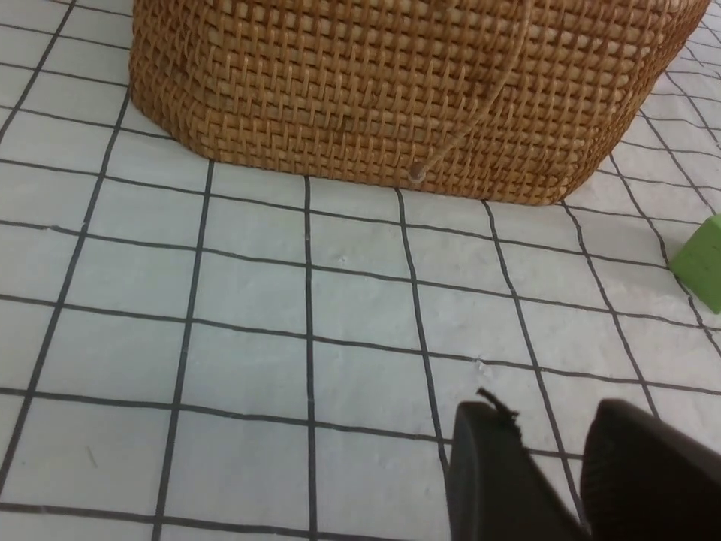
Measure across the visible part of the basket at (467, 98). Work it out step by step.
True span ≈ 25.2 cm
Edge pixels: (133, 102), (641, 102)
Apparent span = 641 - 133 = 508 px
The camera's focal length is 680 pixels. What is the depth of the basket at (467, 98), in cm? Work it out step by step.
Depth = focal length * true span / apparent span = 680 * 25.2 / 508 = 33.7 cm
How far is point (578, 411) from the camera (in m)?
0.266
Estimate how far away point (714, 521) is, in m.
0.086
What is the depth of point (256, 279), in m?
0.282
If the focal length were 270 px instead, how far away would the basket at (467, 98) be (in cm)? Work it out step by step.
Depth = focal length * true span / apparent span = 270 * 25.2 / 508 = 13.4 cm
